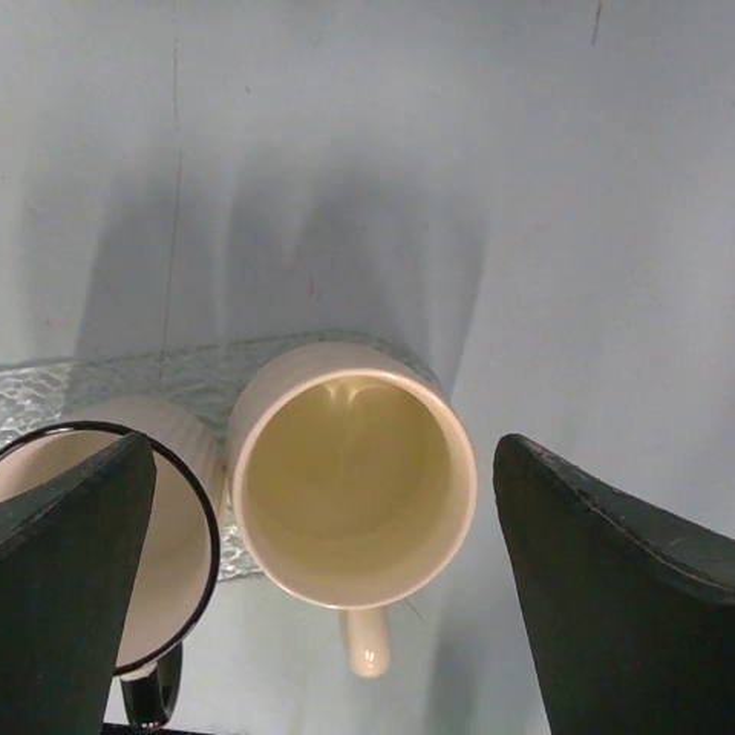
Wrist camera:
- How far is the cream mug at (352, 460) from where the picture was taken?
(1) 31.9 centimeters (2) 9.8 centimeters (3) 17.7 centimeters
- (1)
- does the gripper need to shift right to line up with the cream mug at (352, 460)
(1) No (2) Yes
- (2)
